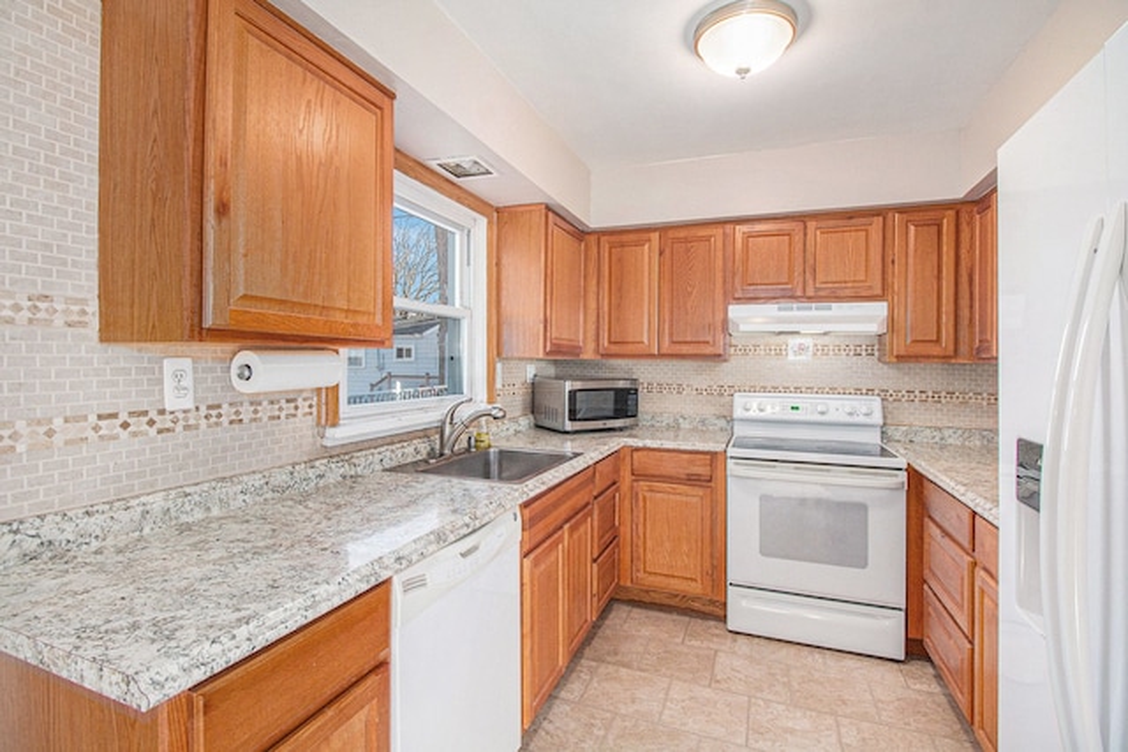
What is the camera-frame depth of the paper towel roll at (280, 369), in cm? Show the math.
Opposite edges: (230, 372), (344, 372)
Actual span across the view: about 29.6 cm
Span in pixels = 344 - 230 = 114 px
Focal length: about 540 px
Distance from the camera = focal length * actual span / span in pixels = 540 * 29.6 / 114 = 140.2 cm
